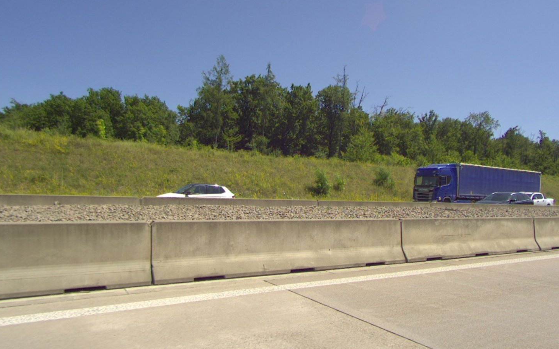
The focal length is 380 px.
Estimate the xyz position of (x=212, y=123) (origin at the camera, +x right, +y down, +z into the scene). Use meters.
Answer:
(-11.58, -8.34, 65.76)

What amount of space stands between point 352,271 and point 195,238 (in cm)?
300

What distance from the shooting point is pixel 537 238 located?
12.5 m

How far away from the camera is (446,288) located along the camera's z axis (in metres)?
6.14

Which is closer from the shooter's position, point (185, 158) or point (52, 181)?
point (52, 181)

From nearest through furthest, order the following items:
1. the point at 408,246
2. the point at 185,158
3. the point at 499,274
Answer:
1. the point at 499,274
2. the point at 408,246
3. the point at 185,158

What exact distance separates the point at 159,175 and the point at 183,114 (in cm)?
3502

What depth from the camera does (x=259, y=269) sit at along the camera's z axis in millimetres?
7162

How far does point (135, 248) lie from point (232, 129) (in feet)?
233

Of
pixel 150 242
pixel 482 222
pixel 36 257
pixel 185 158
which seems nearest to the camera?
pixel 36 257

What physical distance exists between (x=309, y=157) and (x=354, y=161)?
7.33m

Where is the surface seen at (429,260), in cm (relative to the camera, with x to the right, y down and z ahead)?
(350, 193, 896)

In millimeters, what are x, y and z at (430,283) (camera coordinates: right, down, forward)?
(2566, 1781, 6509)

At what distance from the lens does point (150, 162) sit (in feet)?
109

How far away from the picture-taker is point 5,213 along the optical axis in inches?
251

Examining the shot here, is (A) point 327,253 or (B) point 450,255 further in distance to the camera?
(B) point 450,255

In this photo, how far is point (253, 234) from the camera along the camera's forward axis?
24.1 ft

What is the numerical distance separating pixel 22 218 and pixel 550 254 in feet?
40.1

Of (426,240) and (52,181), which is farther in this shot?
(52,181)

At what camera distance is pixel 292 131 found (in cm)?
7077

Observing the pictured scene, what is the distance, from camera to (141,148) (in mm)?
34705

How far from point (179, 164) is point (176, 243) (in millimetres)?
29013

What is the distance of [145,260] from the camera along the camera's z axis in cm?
625
